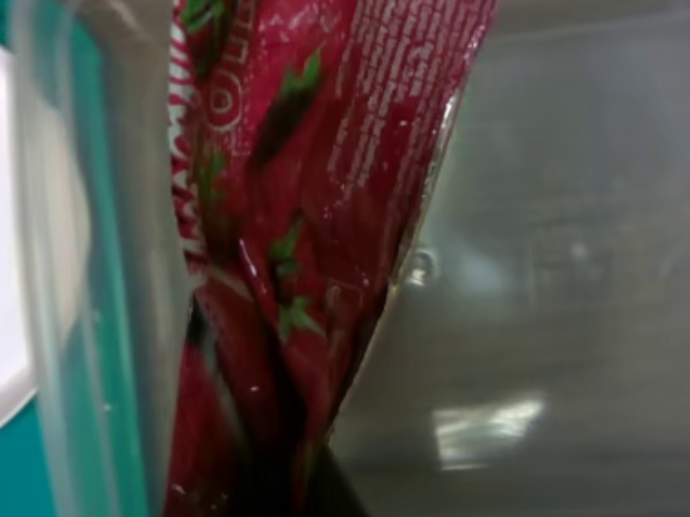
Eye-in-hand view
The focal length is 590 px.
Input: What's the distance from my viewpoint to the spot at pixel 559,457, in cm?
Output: About 23.3 cm.
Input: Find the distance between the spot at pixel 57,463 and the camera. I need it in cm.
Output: Approximately 23.7 cm.
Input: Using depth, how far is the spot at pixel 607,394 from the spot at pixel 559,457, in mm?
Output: Estimated: 30 mm.
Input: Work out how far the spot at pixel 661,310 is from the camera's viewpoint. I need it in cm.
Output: The camera is 23.0 cm from the spot at pixel 661,310.
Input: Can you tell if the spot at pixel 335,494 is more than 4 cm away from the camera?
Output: Yes
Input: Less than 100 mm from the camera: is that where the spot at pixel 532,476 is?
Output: No
